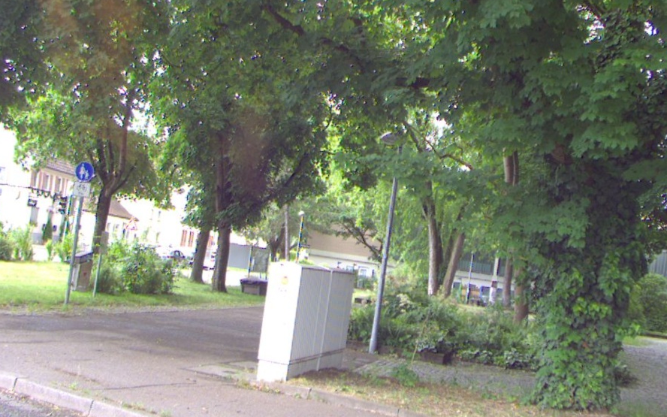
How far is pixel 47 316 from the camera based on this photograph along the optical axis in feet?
43.5

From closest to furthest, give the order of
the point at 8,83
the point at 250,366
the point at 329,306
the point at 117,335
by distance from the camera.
the point at 329,306 < the point at 250,366 < the point at 117,335 < the point at 8,83

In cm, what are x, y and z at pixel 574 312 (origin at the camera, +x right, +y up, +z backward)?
(278, -116, -847)

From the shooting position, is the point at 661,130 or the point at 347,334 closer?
the point at 661,130

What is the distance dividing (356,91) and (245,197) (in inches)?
631

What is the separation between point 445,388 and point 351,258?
62.4m

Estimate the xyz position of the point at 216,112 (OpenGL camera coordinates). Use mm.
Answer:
(-3417, 2690, -21863)

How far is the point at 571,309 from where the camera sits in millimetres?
8497

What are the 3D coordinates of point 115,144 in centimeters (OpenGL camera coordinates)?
(-924, 256, -3163)

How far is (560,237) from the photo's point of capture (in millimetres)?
7685

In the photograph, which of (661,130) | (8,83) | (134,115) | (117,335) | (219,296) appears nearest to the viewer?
(661,130)

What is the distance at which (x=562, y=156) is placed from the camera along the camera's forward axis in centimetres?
789

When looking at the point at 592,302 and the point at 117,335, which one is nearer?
the point at 592,302

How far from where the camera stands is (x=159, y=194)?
37.4 metres

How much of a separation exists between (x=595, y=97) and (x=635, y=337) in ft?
10.3

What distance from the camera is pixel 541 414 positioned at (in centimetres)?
825

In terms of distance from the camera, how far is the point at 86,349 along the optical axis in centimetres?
941

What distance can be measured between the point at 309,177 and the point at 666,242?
1550cm

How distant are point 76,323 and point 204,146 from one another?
35.7ft

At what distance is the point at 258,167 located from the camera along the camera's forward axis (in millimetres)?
26335

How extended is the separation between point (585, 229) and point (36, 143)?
24.1 m

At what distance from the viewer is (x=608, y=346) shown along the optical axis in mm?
8381

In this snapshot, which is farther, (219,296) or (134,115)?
(134,115)
